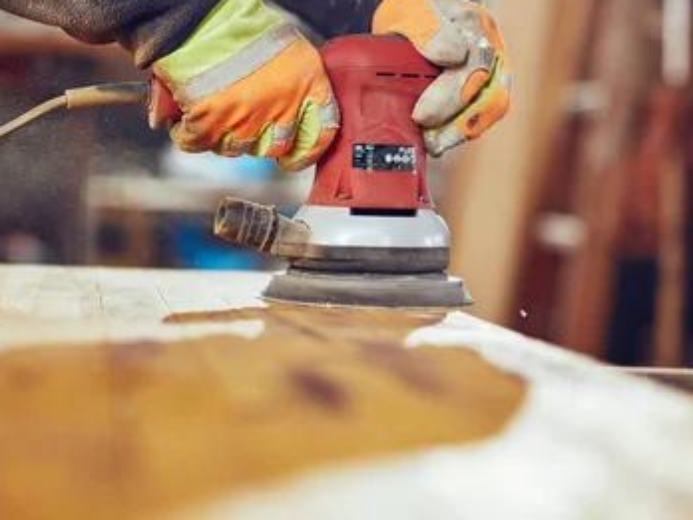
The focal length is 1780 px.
Question: Looking at the picture, what's the actual width of the orange work glove at (249, 86)? Answer in a sentence.
Answer: The width of the orange work glove at (249, 86) is 0.13 meters.

Question: Identify whichever of the wooden plank at (512, 144) and the orange work glove at (249, 86) lies farther from the camera. Answer in a sentence.
Answer: For the wooden plank at (512, 144) versus the orange work glove at (249, 86), the deeper object is the wooden plank.

